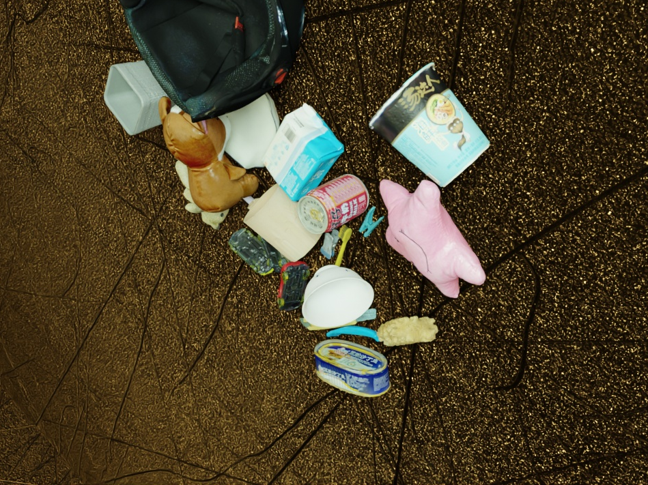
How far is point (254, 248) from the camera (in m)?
1.148
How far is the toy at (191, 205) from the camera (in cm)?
116.5
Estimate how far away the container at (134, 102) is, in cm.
105.4
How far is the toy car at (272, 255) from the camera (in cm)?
111.4
